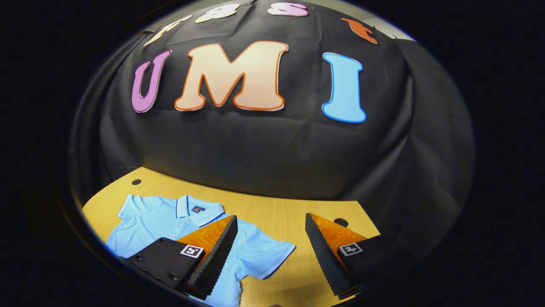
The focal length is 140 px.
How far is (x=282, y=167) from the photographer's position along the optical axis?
1.465 feet

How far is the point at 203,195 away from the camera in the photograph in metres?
0.435

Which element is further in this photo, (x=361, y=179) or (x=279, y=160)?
(x=361, y=179)

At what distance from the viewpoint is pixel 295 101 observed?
37.3 cm

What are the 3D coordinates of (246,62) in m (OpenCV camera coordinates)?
(-0.083, -0.333, 0.319)

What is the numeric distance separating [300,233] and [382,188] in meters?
0.496

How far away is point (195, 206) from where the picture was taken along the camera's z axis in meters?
0.369

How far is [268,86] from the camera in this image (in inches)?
13.88

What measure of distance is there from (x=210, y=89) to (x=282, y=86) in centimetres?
22.0

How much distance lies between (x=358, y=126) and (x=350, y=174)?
207mm

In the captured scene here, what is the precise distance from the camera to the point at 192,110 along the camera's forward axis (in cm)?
36.1

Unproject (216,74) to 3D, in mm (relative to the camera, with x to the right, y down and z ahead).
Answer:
(-176, -290, 322)

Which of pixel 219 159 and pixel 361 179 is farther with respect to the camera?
pixel 361 179

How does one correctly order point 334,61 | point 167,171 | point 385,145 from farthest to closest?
point 167,171, point 385,145, point 334,61

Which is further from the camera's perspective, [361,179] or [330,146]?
[361,179]

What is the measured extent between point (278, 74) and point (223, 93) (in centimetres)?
17.8

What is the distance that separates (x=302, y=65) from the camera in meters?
0.337

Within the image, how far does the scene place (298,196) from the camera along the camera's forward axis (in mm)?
500

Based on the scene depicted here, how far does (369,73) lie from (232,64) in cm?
51.5

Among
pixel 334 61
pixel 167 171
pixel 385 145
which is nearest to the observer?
pixel 334 61

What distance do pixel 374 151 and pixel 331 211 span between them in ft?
1.040

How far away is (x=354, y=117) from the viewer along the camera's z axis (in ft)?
1.257

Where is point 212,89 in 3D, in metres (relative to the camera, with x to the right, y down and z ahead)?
(-0.186, -0.234, 0.340)
